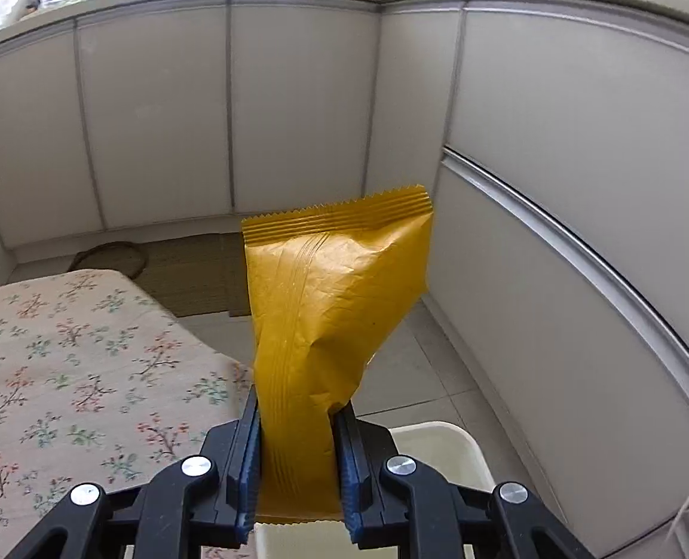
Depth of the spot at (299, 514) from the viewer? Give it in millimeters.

91 mm.

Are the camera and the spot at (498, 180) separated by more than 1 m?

no

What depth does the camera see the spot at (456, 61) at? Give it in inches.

Close to 23.7 in.

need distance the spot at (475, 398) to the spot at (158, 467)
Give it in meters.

Around 0.627 m.

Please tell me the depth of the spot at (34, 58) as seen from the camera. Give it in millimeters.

Roughly 565 mm from the viewpoint.

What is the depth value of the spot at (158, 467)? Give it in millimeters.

Close to 271 mm.

